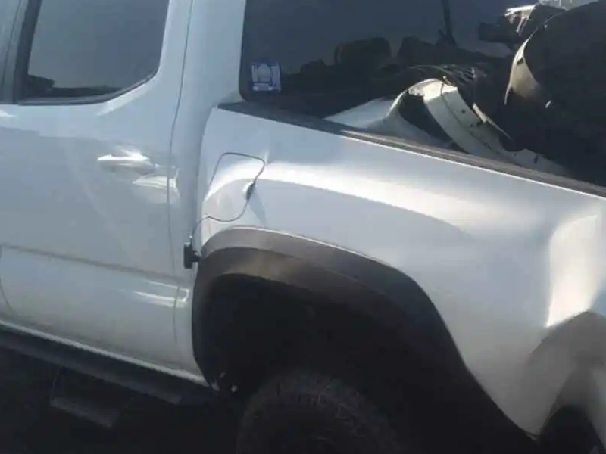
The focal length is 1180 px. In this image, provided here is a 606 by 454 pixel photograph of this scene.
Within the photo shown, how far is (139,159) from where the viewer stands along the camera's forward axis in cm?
380

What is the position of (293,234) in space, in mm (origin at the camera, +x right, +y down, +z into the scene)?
(-23, 22, 3144)

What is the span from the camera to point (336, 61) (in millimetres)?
3902

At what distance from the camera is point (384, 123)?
349 centimetres

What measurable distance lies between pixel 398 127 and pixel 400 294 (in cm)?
76

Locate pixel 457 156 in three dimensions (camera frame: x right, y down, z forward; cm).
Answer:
(38, -18, 290)

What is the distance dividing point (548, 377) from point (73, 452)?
10.0ft

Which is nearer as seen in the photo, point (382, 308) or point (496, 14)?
point (382, 308)

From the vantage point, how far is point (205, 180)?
3.57 meters

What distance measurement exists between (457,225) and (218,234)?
2.77 feet

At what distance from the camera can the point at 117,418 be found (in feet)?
13.3

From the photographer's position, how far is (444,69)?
3.72 meters

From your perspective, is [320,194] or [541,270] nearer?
[541,270]

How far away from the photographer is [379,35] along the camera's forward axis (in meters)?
4.02

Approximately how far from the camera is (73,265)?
4177 millimetres

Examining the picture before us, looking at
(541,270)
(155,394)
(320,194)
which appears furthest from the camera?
(155,394)

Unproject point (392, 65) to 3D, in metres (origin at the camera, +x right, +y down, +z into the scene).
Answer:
(0.31, -0.55, 4.03)

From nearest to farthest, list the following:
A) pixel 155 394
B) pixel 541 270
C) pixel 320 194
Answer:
1. pixel 541 270
2. pixel 320 194
3. pixel 155 394

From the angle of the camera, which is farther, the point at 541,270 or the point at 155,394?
the point at 155,394

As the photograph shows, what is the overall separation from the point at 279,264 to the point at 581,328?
0.93 meters

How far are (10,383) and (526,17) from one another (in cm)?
353

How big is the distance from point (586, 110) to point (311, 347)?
1003mm

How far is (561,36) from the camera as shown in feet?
10.6
